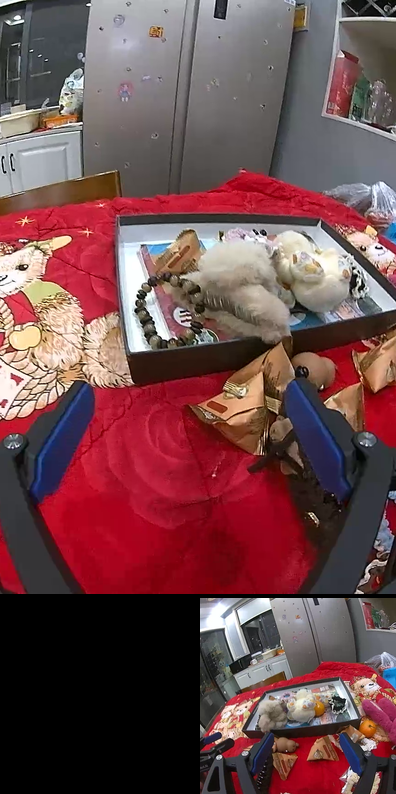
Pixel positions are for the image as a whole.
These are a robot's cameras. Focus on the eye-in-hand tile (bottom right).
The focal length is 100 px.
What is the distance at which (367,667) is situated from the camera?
1.289 ft

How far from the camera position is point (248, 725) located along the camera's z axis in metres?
0.28

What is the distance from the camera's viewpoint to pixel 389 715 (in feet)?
0.47

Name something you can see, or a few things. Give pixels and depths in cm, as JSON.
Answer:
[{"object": "tray", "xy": [301, 733], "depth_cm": 20.8}, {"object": "packet", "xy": [322, 750], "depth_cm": 15.2}, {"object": "blanket", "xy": [318, 775], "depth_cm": 13.6}, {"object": "silver double-door fridge", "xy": [316, 628], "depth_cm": 95.9}]

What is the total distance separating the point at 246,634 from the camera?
180.0 cm

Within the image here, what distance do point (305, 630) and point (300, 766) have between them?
123.3 centimetres

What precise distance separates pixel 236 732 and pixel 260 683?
0.49m

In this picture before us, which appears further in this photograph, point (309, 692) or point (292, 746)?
point (309, 692)

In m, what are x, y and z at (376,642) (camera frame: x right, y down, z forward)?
(0.700, -0.520, 0.614)

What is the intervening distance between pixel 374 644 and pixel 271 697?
1011 mm

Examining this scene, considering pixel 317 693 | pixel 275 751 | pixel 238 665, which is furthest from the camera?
pixel 238 665

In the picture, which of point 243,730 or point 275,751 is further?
point 243,730

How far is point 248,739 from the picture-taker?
26.1 cm

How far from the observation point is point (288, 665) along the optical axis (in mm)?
1674

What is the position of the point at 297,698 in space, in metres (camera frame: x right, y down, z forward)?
(-0.001, 0.007, 0.254)

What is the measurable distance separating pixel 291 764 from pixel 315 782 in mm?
58

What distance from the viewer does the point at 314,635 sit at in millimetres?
1013

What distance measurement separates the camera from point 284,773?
13.8 cm
